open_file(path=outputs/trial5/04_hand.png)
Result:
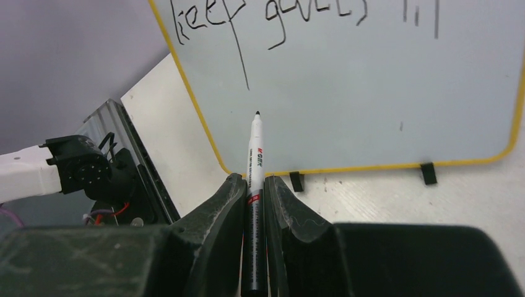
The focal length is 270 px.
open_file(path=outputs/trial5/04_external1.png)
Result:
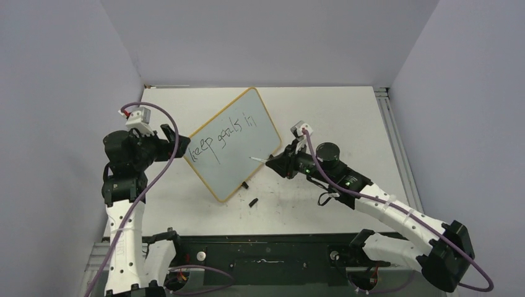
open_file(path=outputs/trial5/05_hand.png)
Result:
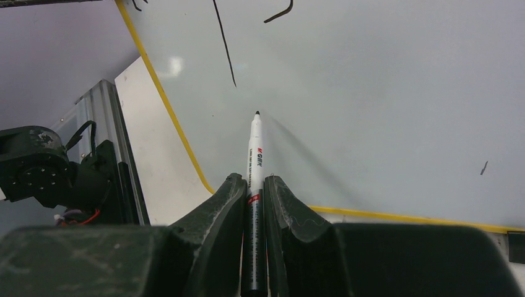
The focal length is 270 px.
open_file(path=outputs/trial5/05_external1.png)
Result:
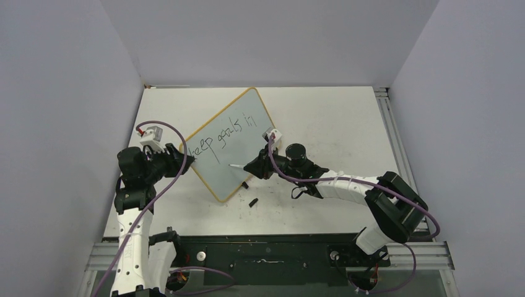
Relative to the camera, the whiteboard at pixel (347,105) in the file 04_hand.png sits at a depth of 11.8 inches.
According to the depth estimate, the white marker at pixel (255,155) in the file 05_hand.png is 6.2 inches from the camera.
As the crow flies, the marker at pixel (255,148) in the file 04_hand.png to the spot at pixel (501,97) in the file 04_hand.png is 10.0 inches.
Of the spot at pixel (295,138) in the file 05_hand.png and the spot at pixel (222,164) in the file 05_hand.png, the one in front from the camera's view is the spot at pixel (295,138) in the file 05_hand.png.
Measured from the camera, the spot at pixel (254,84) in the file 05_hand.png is 8.0 inches away.
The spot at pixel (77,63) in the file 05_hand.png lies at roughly 21.5 inches from the camera.
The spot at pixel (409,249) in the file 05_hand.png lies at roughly 1.2 inches from the camera.
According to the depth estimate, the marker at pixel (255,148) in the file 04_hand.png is 6.4 inches from the camera.
